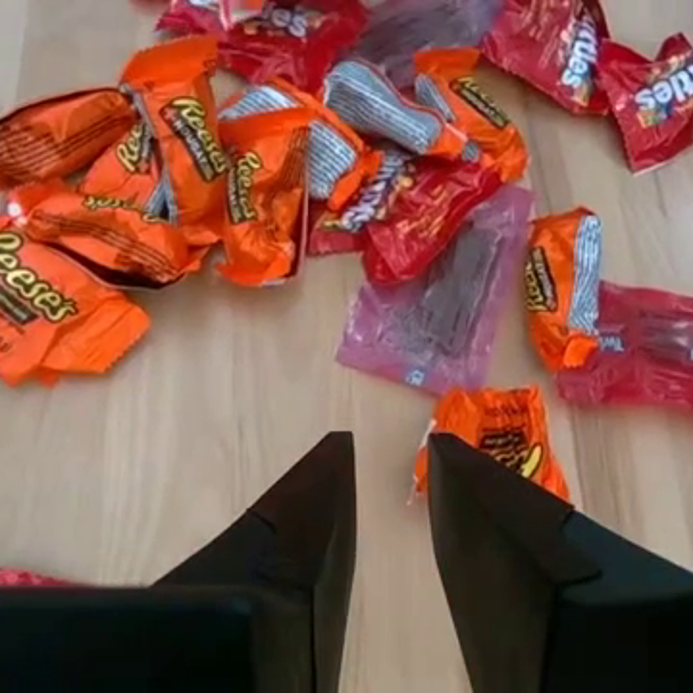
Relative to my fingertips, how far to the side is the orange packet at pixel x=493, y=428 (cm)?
My estimate is 4.7 cm right.
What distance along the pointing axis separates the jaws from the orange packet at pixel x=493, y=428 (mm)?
About 118 mm along the axis.
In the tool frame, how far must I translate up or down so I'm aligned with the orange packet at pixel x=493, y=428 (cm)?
It's 5.3 cm down in the gripper's frame.
